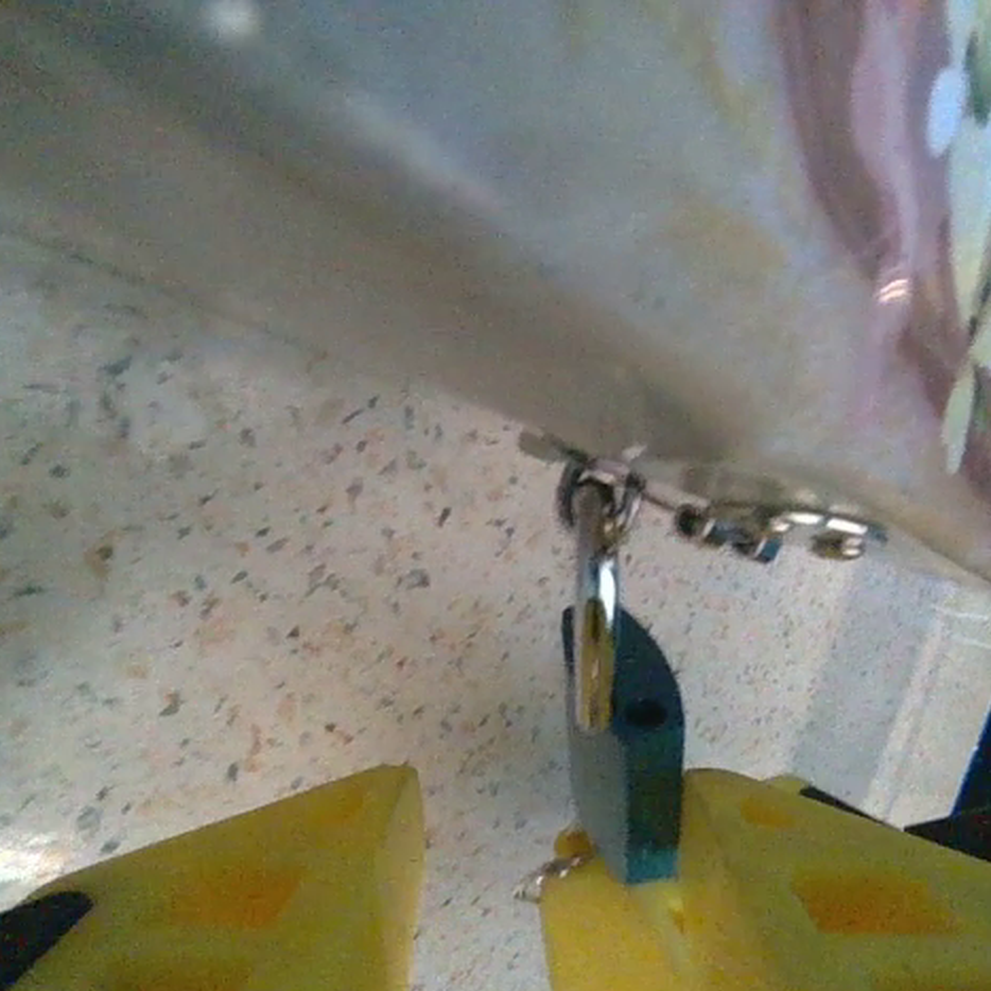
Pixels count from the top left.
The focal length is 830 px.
The padlock at pixel x=627, y=743 sits 9 centimetres from the camera.
